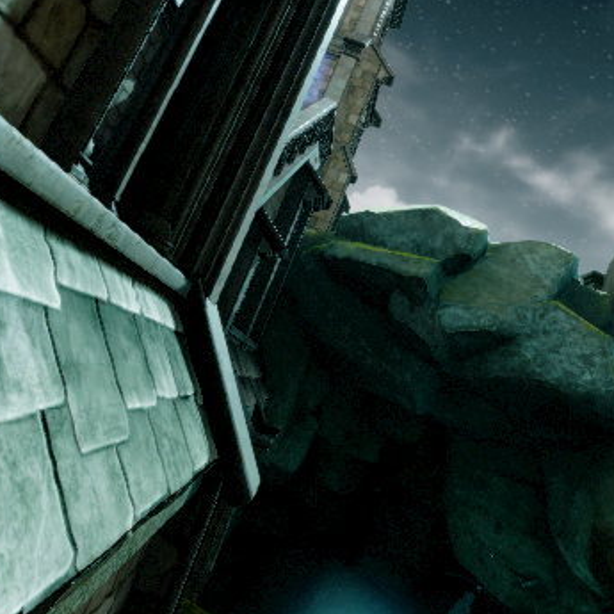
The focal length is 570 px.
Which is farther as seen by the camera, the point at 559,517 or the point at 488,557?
the point at 488,557

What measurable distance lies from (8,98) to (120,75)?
0.54 meters

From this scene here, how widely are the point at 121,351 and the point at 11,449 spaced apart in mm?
1324

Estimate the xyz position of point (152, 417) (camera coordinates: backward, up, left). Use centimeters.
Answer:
(-332, -58, 84)

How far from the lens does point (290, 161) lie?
1222cm

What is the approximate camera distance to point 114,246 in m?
3.10

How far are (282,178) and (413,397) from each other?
7.05 meters

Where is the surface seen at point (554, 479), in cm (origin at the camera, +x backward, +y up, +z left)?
(-1521, -438, -646)

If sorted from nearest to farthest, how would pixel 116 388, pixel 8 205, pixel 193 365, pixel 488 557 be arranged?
1. pixel 8 205
2. pixel 116 388
3. pixel 193 365
4. pixel 488 557

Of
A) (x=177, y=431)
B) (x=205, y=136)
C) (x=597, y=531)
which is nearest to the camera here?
(x=177, y=431)

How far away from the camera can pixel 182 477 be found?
3.52 m

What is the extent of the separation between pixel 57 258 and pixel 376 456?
17.9m

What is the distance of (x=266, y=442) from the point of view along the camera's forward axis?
992 centimetres

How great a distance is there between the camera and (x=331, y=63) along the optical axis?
71.3ft

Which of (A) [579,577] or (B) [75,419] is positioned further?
(A) [579,577]

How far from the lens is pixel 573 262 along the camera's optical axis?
1411 cm

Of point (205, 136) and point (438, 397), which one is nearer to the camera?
point (205, 136)

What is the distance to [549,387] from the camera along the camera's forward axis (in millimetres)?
13056

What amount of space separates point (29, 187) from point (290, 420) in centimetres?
1602

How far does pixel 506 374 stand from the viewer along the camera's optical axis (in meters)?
13.7

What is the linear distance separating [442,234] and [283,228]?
4.12m

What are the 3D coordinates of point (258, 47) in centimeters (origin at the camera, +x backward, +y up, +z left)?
(-462, 222, 41)

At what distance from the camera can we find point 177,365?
4324mm
